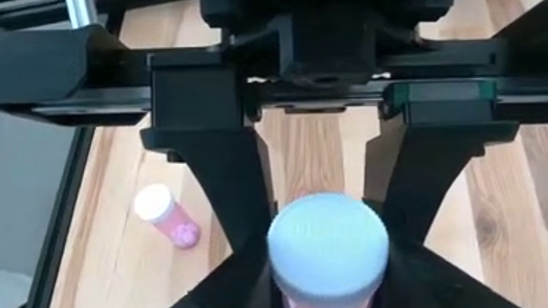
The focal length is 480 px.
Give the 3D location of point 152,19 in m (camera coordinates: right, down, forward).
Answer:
(-0.130, -0.143, 0.519)

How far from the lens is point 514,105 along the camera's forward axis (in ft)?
0.44

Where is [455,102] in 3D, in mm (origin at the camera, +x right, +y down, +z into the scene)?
(48, -14, 126)

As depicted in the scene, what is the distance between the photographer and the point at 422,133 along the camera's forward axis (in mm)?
121

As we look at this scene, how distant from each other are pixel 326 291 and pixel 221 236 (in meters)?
0.28

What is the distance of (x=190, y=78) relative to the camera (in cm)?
12.4

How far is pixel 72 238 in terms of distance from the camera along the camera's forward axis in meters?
0.40

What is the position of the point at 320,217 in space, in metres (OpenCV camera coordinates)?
(0.010, 0.014, 0.107)

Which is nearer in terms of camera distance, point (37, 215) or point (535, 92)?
point (535, 92)

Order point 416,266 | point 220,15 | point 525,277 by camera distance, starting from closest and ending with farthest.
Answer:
point 416,266, point 220,15, point 525,277

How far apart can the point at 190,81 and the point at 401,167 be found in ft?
0.19

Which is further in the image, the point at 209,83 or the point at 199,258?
the point at 199,258

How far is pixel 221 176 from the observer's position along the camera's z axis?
0.12m

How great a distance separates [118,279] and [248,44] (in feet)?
0.97

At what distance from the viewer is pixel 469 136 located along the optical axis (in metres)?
0.12

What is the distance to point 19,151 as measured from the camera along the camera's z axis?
163.6 cm

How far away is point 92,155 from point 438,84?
37.5 centimetres

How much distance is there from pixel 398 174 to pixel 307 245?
0.04 metres

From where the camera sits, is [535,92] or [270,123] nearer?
[535,92]

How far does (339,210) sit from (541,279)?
9.91 inches

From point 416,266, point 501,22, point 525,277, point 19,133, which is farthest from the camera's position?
point 19,133

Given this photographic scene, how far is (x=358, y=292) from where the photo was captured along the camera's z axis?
0.312 ft

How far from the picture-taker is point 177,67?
0.12 metres
